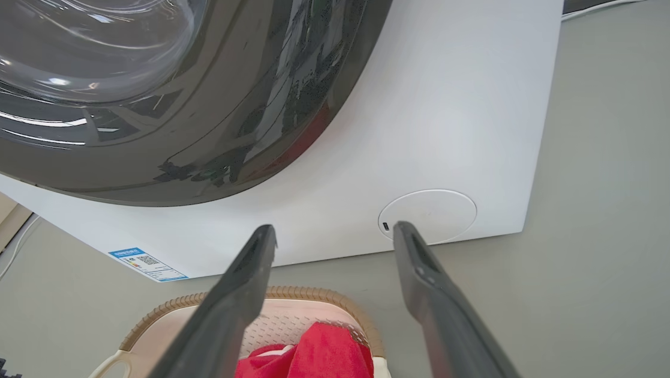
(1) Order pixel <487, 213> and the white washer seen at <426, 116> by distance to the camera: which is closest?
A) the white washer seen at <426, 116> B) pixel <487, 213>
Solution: A
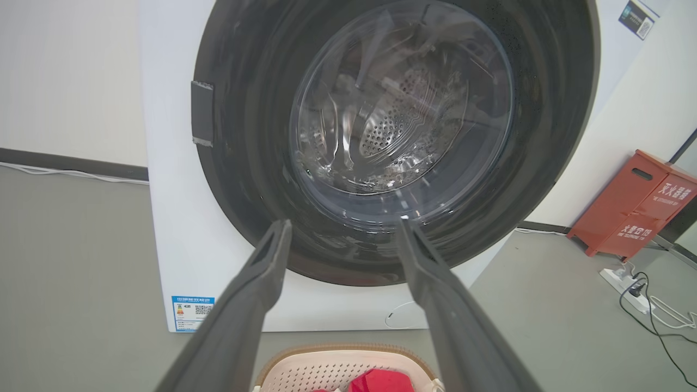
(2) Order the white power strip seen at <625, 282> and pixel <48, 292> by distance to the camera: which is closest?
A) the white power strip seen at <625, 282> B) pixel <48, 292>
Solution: B
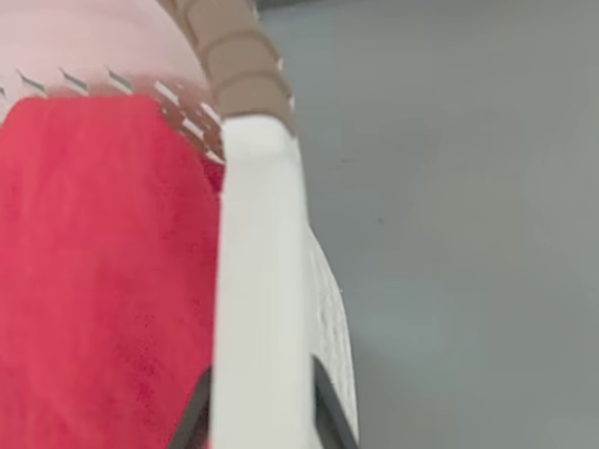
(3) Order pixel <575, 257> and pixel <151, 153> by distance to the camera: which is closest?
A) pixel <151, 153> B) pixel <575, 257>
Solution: A
